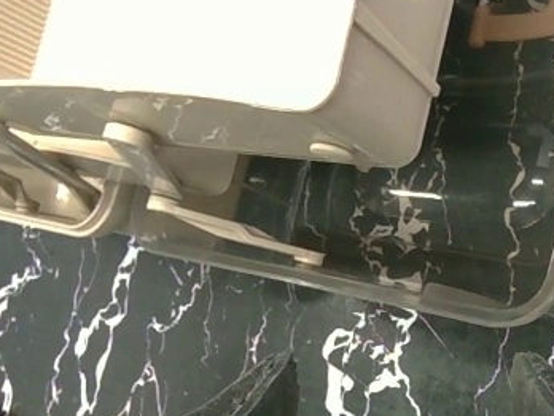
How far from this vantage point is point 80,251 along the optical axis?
0.548 meters

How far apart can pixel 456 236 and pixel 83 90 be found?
0.230m

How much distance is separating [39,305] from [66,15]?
1.125 ft

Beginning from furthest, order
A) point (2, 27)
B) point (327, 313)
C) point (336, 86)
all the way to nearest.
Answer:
point (327, 313)
point (2, 27)
point (336, 86)

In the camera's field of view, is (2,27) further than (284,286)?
No

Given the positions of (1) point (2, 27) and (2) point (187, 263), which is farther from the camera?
(2) point (187, 263)

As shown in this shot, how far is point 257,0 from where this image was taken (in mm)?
213

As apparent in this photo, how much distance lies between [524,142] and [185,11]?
7.82 inches

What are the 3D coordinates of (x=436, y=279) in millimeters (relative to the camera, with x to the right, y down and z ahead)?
(86, 38, 362)

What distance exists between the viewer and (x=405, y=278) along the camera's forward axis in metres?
0.374

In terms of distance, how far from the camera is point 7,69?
266mm

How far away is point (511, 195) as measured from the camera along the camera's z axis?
1.139 feet

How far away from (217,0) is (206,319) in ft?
0.884

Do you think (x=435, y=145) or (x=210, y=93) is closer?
(x=210, y=93)

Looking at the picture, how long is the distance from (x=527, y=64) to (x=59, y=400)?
1.295ft

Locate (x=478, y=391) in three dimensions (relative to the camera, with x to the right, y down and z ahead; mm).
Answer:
(101, 92, 331)

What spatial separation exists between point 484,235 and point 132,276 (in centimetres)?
26.1

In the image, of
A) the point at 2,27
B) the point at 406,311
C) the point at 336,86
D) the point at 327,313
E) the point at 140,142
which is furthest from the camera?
the point at 327,313

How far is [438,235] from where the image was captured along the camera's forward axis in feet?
1.207

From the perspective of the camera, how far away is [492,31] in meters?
0.378

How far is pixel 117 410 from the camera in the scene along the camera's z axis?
484 mm

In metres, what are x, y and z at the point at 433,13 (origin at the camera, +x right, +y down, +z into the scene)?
(0.036, -0.045, 0.160)

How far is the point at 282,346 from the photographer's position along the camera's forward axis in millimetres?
413
